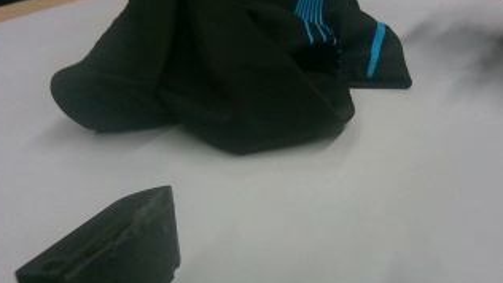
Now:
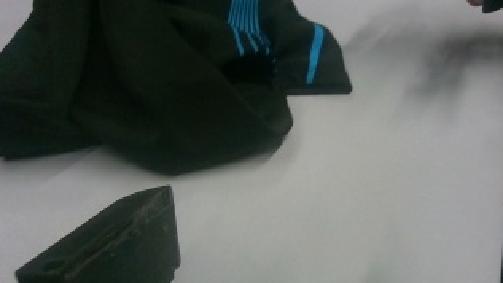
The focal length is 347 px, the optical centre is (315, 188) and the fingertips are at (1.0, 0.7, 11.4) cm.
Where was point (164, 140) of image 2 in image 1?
[236, 121]
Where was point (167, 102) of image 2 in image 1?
[242, 84]
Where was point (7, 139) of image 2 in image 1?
[100, 113]
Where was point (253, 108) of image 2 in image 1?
[320, 93]
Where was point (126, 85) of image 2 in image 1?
[206, 66]
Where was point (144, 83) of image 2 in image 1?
[222, 65]
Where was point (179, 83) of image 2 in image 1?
[253, 67]
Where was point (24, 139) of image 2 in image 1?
[114, 114]
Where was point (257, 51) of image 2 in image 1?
[325, 40]
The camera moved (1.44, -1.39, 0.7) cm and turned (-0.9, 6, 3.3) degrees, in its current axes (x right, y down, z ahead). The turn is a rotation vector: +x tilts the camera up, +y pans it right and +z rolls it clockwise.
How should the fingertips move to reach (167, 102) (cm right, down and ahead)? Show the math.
In image 1: (242, 84)
Lens distortion: small
With the camera's turn undone = (242, 84) rotated by (0.9, -6, -3.3) degrees = (196, 80)
Parallax in x = 196 − 167 = 29 px
Pixels from centre = 196 − 315 = -119 px
Depth = (focal length × move right − pixels from centre × move ahead) / parallax = (347 × 1.44 − (-119) × 0.7) / 29 = (499.68 − (-83.3)) / 29 = 582.98 / 29 = 20.1 cm
Right of the camera = (x − centre x) × depth / focal length = (167 − 315) × 20.1 / 347 = -8.6 cm
Down from the camera = (y − centre y) × depth / focal length = (102 − 188) × 20.1 / 347 = -5.0 cm
From the fingertips = (right, down, depth) − fingertips = (-8.6, -5.0, 20.1) − (1.0, 0.7, 11.4) = (-9.6, -5.7, 8.7) cm
If I closed now, would that point be between the fingertips? no
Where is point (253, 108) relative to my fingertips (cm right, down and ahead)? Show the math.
In image 1: (320, 93)
Lens distortion: small
With the camera's turn undone = (320, 93) rotated by (0.9, -6, -3.3) degrees = (278, 88)
Parallax in x = 278 − 253 = 25 px
Pixels from centre = 278 − 315 = -37 px
Depth = (focal length × move right − pixels from centre × move ahead) / parallax = (347 × 1.44 − (-37) × 0.7) / 25 = (499.68 − (-25.9)) / 25 = 525.58 / 25 = 21.0 cm
Right of the camera = (x − centre x) × depth / focal length = (253 − 315) × 21.0 / 347 = -3.8 cm
Down from the camera = (y − centre y) × depth / focal length = (108 − 188) × 21.0 / 347 = -4.8 cm
From the fingertips = (right, down, depth) − fingertips = (-3.8, -4.8, 21.0) − (1.0, 0.7, 11.4) = (-4.8, -5.5, 9.6) cm
If I closed now, would that point be between the fingertips? no
